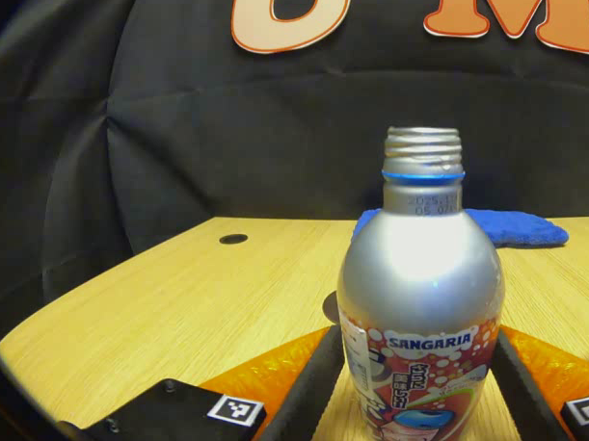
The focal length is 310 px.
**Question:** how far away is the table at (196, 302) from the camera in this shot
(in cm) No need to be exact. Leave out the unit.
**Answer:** 34

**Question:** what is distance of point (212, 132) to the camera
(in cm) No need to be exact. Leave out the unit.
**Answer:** 58

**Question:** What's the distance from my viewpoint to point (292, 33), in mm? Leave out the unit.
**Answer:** 455

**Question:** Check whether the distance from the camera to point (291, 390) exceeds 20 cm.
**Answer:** no

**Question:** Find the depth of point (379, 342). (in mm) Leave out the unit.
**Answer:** 97

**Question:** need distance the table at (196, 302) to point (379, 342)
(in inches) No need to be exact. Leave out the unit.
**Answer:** 12

